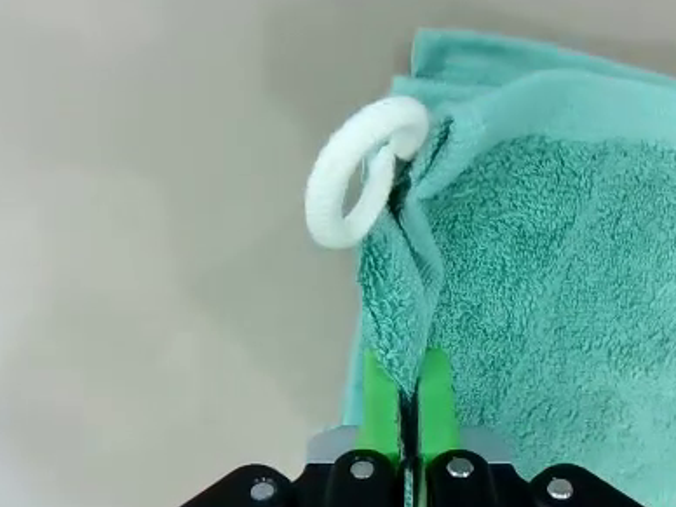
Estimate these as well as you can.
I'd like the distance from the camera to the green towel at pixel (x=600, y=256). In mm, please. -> 186 millimetres
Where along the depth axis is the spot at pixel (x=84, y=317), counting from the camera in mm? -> 254 millimetres
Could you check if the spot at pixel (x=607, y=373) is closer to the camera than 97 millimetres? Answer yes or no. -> No
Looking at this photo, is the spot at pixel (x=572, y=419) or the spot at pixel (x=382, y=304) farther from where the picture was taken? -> The spot at pixel (x=572, y=419)
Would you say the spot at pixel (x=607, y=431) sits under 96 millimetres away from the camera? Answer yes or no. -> No
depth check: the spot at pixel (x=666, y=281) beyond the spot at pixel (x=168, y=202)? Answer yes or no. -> No
